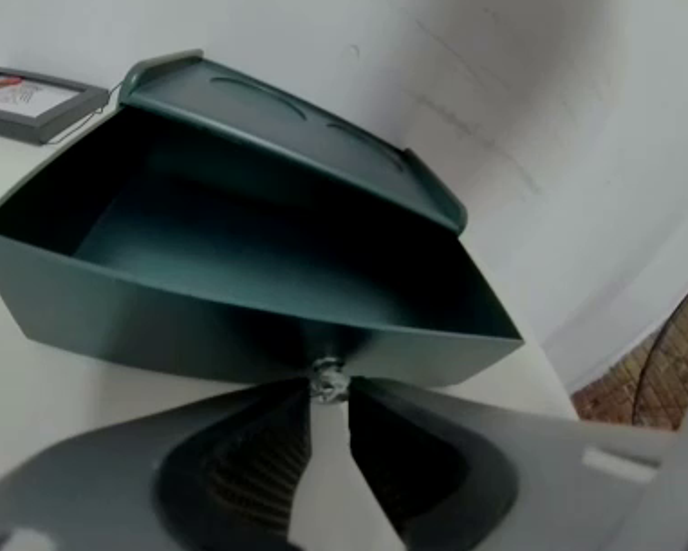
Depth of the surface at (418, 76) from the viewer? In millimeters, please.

232 millimeters.

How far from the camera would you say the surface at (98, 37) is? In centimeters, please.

13.1 centimeters.

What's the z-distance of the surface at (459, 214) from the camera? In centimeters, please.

20.5 centimeters.

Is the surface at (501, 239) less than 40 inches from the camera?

Yes.

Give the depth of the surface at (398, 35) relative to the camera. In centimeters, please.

19.9 centimeters.

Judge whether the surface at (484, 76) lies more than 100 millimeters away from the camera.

Yes.

